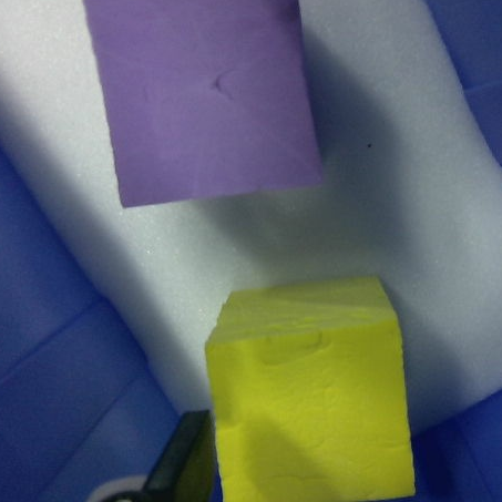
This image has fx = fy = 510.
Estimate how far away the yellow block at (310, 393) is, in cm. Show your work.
Real size ≈ 5.9 cm
Endpoints: (211, 402), (404, 385)
Size in the image = √((404 − 211)² + (402 − 385)²) = 194 px
Depth = focal length × real size ÷ size in the image = 510 × 5.9 ÷ 194 = 15.5 cm
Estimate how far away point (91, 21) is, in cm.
13.6
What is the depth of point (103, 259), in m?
0.208
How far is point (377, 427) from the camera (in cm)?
15.8
